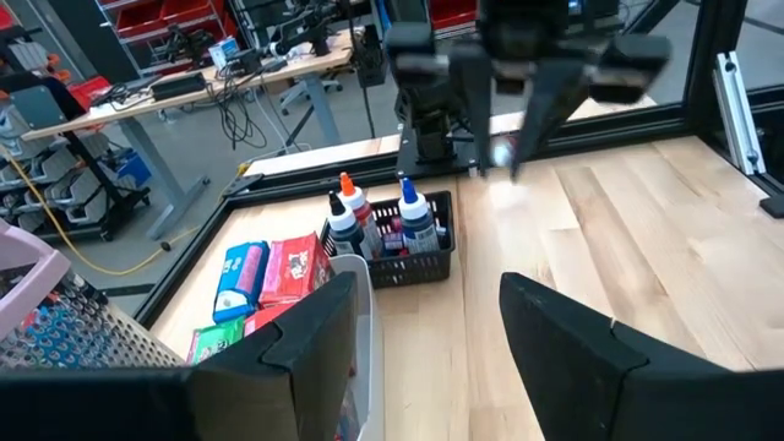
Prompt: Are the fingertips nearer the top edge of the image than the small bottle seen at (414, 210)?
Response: no

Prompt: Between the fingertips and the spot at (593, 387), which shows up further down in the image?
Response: the spot at (593, 387)

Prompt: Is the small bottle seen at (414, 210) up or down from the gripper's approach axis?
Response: down

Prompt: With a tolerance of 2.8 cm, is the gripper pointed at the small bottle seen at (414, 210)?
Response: no

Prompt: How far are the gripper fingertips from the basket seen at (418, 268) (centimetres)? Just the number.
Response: 31.4

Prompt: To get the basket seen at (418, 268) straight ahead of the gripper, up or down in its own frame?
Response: down

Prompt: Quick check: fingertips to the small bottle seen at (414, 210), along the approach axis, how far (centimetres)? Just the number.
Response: 27.9

